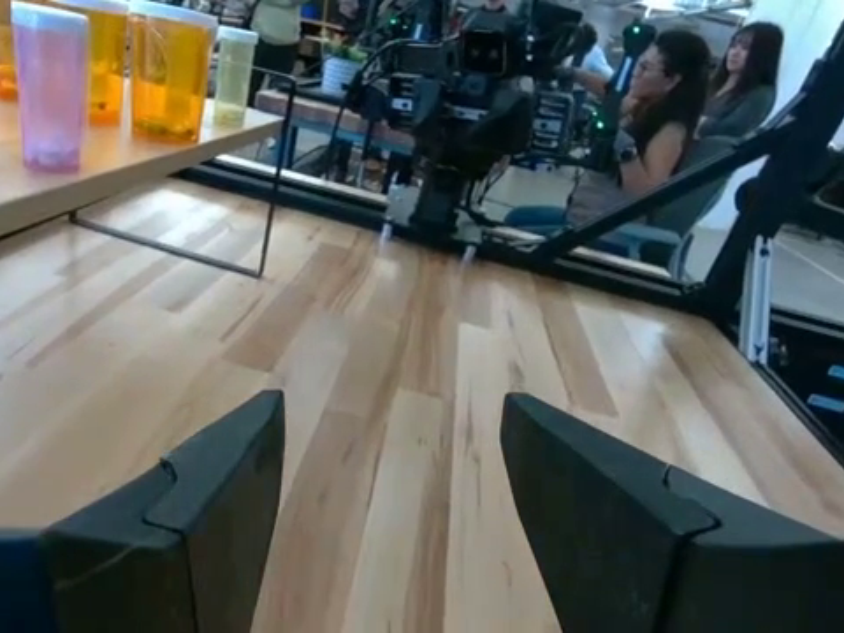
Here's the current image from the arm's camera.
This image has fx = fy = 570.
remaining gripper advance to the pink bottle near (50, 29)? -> Projected onto the approach axis, the distance from the fingertips to the pink bottle near (50, 29) comes to 14.5 centimeters.
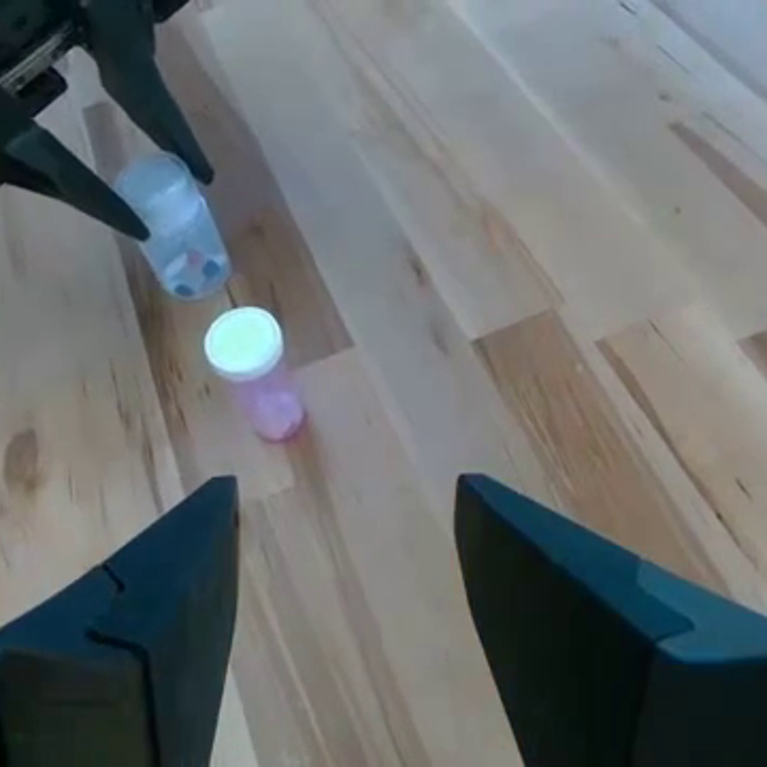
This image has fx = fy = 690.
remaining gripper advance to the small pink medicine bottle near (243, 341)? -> Projected onto the approach axis, the distance from the fingertips to the small pink medicine bottle near (243, 341) comes to 13.0 centimeters.
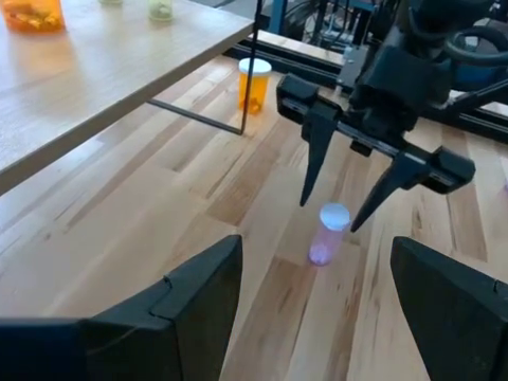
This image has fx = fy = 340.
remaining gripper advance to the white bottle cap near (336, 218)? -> Projected onto the approach axis, the distance from the fingertips to the white bottle cap near (336, 218) comes to 17.0 centimeters.
